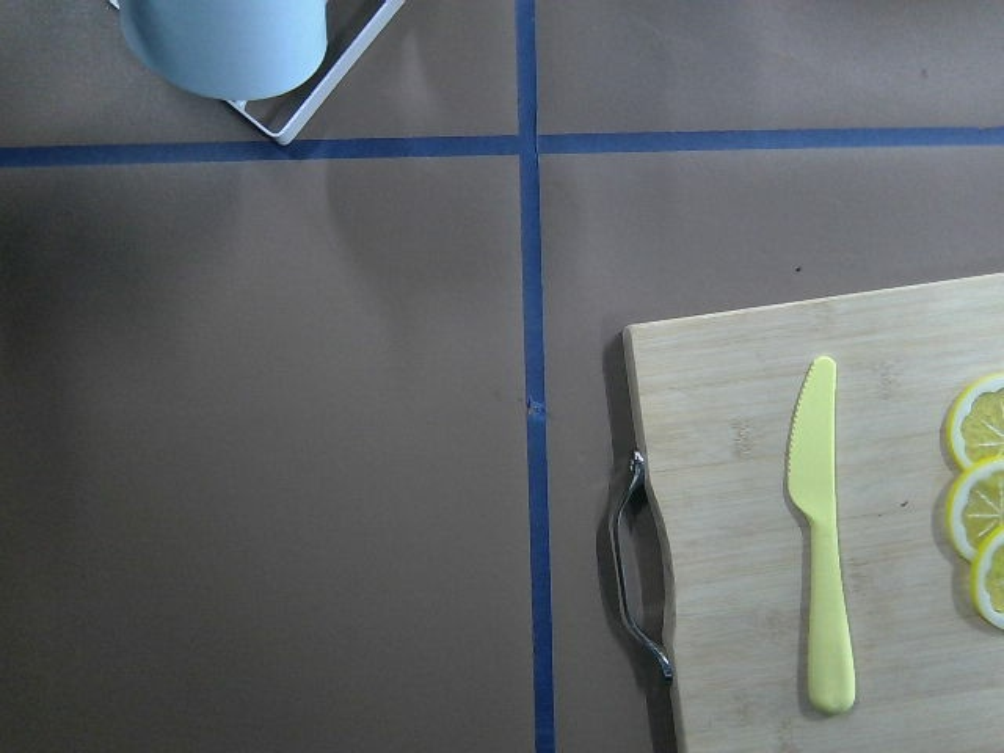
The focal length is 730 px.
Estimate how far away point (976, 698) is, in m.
0.362
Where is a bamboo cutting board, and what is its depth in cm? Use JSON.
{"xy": [716, 377], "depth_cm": 35.7}
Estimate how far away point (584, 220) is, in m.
0.369
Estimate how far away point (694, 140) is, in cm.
37.1
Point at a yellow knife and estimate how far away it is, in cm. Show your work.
Location: (810, 446)
Endpoints: (808, 371), (829, 713)
Span in the image = √((829 − 808)² + (713 − 371)²) = 343 px
Physical span ≈ 16.7 cm
Distance from the camera = focal length × physical span ÷ span in the image = 730 × 16.7 ÷ 343 = 35.5 cm
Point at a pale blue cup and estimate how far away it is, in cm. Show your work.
Location: (217, 47)
Endpoints: (134, 50), (325, 50)
Span in the image = 325 − 134 = 191 px
Physical span ≈ 6.8 cm
Distance from the camera = focal length × physical span ÷ span in the image = 730 × 6.8 ÷ 191 = 26.0 cm
